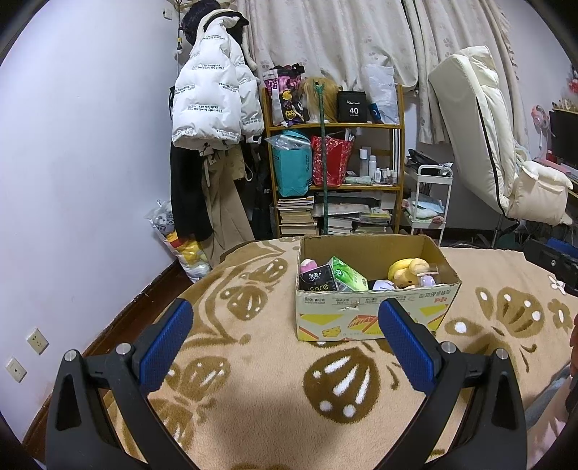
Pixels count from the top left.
What is the Euclidean distance between the point at 236,193 and the white jacket near 213,94? Measure in cm. Leave out the unit. 52.4
Using depth, how far is the beige patterned blanket near 252,361 from the white trolley near 429,202? Measure in cm. Leave out the unit. 112.3
Camera distance of the black tissue pack near 318,280? Measure in cm. Leave out the unit. 29.6
Could you estimate how far the white trolley near 429,202 is from the camera? Measure in cm. Leave out the unit. 98.8
Which one's nearer, the white jacket near 213,94 or the pink plush near 307,265? pink plush
